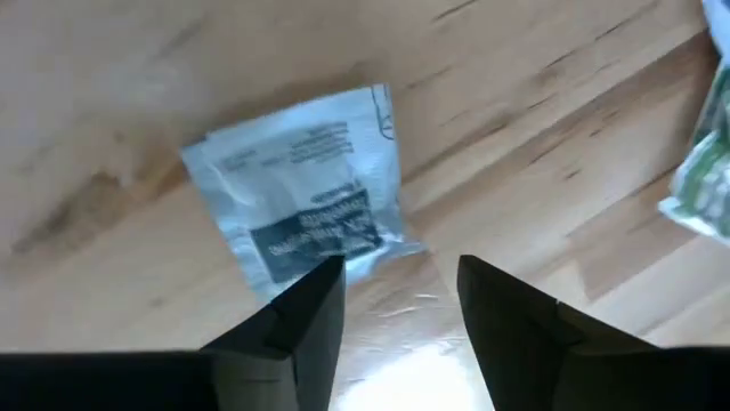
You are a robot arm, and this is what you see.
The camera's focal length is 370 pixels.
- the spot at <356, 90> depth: 3.9 inches.
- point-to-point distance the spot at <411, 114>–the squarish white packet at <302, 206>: 1.6 inches.
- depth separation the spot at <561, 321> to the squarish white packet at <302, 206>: 1.6 inches.
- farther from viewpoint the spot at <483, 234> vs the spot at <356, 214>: The spot at <483, 234>.
